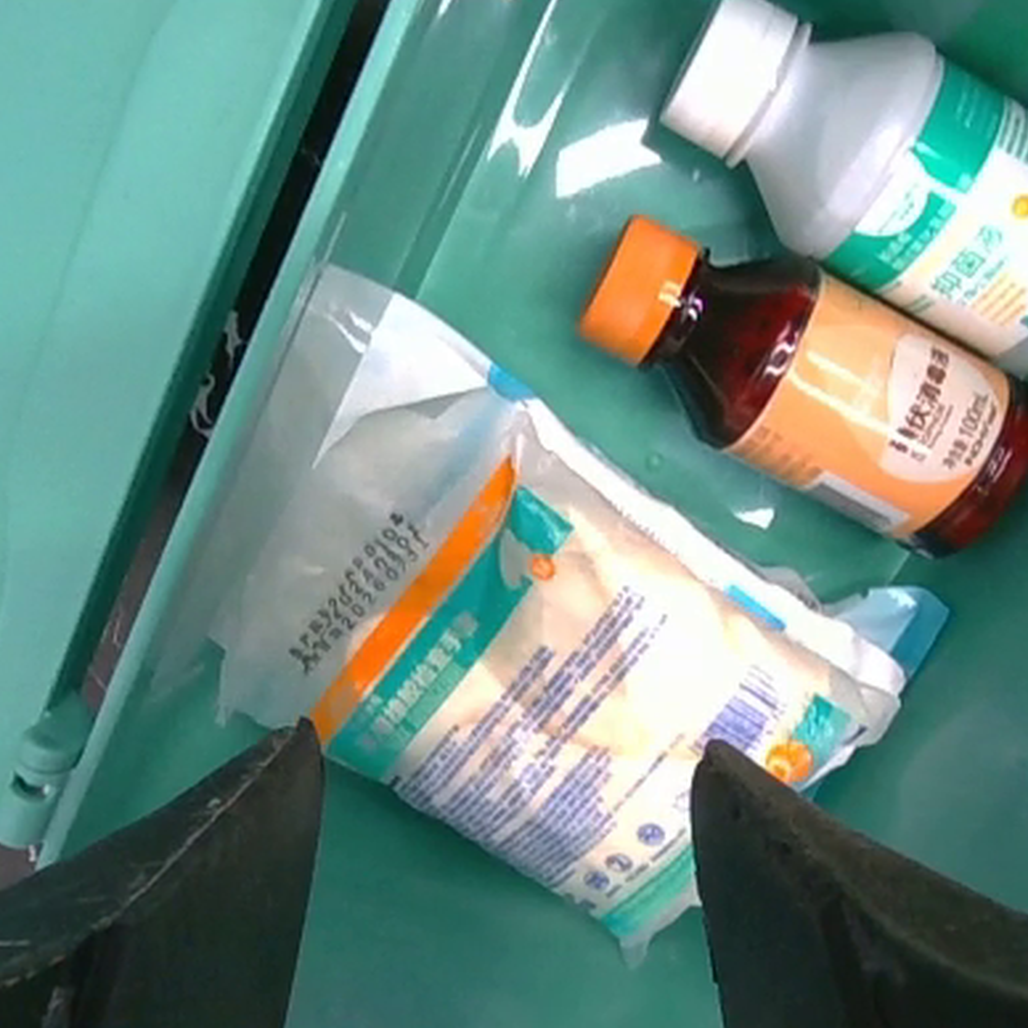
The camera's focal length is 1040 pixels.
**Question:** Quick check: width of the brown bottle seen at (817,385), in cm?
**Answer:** About 4.1 cm

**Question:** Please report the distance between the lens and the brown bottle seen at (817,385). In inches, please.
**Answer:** About 8.3 in

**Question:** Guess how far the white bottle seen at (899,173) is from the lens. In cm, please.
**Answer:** About 19.8 cm

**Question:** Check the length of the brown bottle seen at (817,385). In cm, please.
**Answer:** About 9.8 cm

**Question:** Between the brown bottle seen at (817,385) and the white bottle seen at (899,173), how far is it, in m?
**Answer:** About 0.042 m

